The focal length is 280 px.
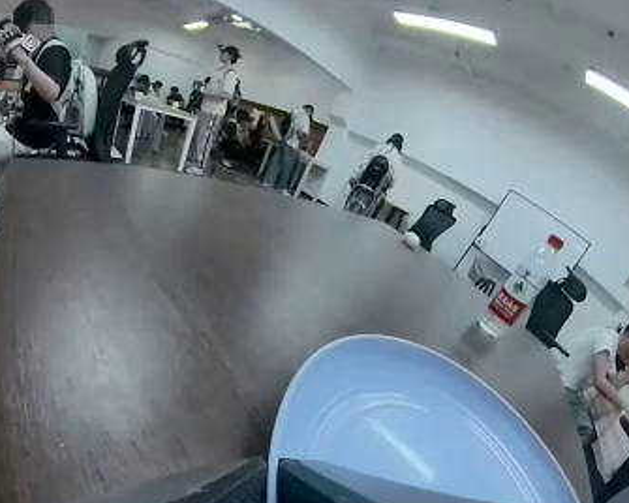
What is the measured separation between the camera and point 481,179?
3747 mm

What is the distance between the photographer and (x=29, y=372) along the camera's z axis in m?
0.08

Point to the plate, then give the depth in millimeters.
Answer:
(429,423), 170 millimeters

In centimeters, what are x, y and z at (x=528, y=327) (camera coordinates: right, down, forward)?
(150.2, 44.1, 173.7)

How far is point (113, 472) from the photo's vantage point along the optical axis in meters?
0.07

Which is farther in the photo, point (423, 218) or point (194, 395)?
point (423, 218)

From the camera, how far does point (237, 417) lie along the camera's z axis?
0.407ft

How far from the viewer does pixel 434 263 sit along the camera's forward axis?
91.1 centimetres

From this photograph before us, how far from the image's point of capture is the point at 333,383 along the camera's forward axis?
0.483 ft

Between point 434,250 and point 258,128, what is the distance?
3833 millimetres

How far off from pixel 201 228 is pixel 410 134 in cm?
473.4

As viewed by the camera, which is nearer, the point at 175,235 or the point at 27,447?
the point at 27,447

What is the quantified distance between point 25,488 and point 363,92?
18.713 ft

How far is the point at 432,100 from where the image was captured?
420.6 centimetres

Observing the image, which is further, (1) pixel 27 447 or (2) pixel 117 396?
(2) pixel 117 396

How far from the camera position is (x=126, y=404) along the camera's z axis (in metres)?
0.10

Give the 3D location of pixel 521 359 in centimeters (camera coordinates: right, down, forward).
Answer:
(43.7, 19.7, 50.8)

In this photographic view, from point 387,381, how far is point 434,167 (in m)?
4.51
